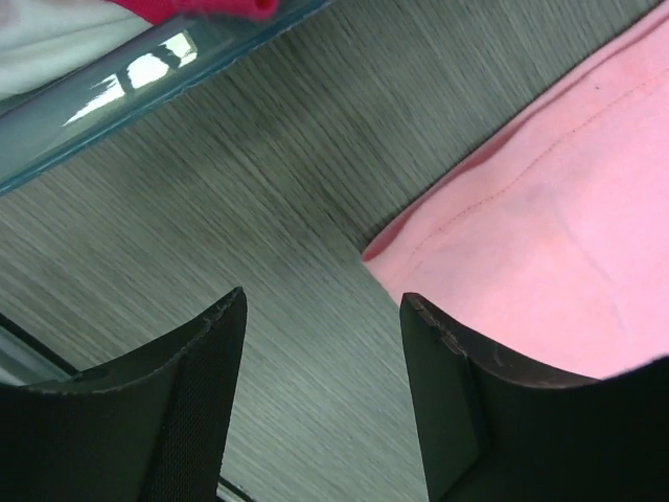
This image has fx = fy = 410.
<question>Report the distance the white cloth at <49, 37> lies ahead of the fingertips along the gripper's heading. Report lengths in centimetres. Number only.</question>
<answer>3.5</answer>
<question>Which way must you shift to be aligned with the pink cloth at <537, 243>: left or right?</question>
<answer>right</answer>
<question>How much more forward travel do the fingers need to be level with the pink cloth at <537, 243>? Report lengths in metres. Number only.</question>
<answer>0.041</answer>
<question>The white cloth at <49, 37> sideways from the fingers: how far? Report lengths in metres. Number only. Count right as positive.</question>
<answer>-0.074</answer>
